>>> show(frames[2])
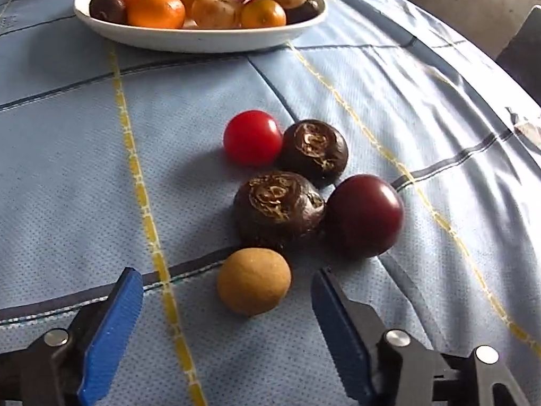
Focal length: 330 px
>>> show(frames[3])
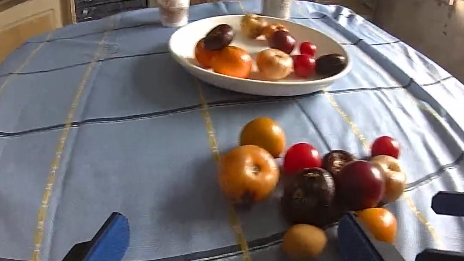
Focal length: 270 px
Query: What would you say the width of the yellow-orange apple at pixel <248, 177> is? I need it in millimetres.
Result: 44
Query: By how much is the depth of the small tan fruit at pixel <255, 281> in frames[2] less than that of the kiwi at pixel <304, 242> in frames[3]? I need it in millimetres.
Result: 35
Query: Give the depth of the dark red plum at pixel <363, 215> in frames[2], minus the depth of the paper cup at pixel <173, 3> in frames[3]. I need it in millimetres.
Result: -330
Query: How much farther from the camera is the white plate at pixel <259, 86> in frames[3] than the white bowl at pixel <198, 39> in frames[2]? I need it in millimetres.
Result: 59
